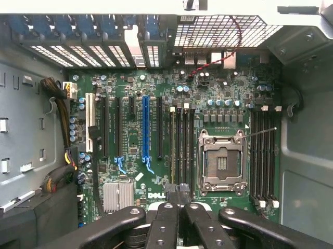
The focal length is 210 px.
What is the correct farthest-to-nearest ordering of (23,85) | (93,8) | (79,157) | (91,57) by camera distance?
(79,157), (91,57), (23,85), (93,8)

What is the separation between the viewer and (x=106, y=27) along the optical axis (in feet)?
0.632

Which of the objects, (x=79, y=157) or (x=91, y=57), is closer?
(x=91, y=57)

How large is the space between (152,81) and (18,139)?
0.609ft

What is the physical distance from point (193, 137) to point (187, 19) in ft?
0.582

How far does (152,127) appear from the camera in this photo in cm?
31.3

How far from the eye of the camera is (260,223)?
3.58 inches

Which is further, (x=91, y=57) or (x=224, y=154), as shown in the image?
(x=224, y=154)

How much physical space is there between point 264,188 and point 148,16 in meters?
0.290

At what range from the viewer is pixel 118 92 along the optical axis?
1.017 ft

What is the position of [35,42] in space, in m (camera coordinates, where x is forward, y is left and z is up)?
(0.202, 0.131, 0.085)

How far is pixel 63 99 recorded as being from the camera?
0.948 ft

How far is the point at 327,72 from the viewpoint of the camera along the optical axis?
23.0cm

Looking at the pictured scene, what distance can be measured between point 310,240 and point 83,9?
19.7 centimetres

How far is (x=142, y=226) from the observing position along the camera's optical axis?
94mm

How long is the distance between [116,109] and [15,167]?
0.142 meters

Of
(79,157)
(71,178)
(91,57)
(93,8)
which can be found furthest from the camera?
(79,157)

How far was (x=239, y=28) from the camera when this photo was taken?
0.201m

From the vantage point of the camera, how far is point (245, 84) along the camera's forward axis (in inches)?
12.36

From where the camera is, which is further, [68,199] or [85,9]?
[68,199]

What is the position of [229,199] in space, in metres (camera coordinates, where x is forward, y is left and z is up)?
(0.319, -0.099, -0.113)

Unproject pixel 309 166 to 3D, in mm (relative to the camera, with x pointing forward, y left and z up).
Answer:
(259, -184, -50)

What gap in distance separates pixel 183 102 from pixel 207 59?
7.2cm
